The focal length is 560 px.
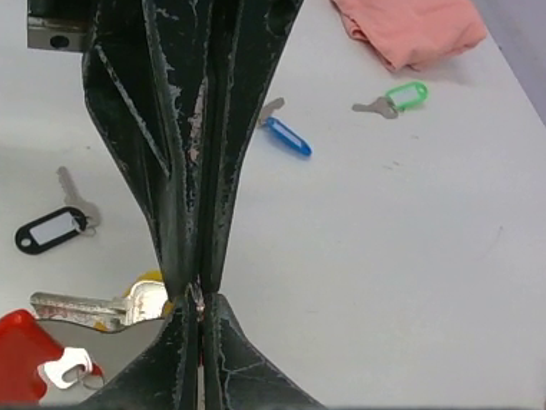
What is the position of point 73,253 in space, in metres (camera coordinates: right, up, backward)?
(-0.127, -0.030, -0.344)

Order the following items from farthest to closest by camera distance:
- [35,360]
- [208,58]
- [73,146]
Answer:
1. [73,146]
2. [35,360]
3. [208,58]

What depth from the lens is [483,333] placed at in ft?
1.481

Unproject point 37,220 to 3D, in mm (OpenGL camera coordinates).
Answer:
(-151, -9, -345)

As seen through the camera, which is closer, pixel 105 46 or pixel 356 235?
pixel 105 46

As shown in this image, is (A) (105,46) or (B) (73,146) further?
(B) (73,146)

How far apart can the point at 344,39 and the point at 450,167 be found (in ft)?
0.585

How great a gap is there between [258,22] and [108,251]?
0.252 metres

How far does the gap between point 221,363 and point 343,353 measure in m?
0.307

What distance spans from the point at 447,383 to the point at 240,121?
33.1 cm

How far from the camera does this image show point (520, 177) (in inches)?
23.71

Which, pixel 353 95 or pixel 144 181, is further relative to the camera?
pixel 353 95

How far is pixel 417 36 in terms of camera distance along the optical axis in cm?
61.6

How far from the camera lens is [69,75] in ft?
1.415

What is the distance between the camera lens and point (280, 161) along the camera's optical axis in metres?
0.472

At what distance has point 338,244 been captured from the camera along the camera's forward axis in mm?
444

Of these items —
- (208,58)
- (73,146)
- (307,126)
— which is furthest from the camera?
(307,126)

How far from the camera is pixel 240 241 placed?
40.5 centimetres

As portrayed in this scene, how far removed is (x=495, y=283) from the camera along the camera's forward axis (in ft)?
1.613

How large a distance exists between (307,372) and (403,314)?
10.2 centimetres

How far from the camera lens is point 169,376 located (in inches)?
3.44

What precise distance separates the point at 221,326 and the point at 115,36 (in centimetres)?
9.3

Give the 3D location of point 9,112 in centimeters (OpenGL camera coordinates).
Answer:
(-18.9, 6.7, -38.8)
